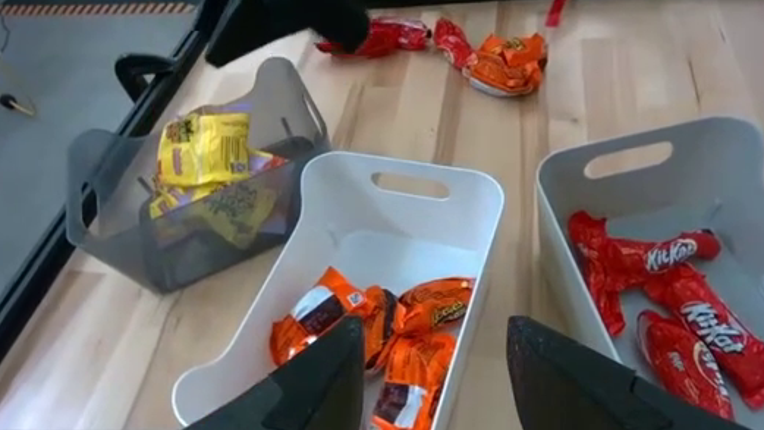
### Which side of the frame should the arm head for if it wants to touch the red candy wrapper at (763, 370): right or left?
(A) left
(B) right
(B) right

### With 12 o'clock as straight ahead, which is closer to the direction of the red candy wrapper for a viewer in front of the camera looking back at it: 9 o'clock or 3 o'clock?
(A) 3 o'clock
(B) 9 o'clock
(B) 9 o'clock

